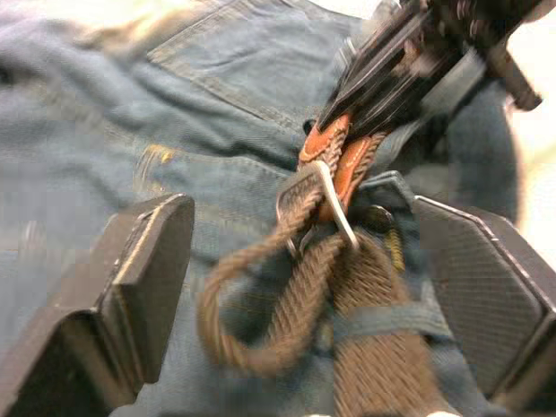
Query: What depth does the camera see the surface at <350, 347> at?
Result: 14.5 cm.
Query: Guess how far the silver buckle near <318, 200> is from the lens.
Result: 16.5 cm.
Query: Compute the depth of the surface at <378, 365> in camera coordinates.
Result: 13.5 cm.
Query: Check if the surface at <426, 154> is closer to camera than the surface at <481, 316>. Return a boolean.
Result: False
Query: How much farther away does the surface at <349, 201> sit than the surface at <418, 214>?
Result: 6.6 cm.
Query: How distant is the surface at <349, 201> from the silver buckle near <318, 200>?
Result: 1.9 cm.
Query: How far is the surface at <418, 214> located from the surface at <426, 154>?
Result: 12.3 cm.
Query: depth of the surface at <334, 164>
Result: 18.1 cm.
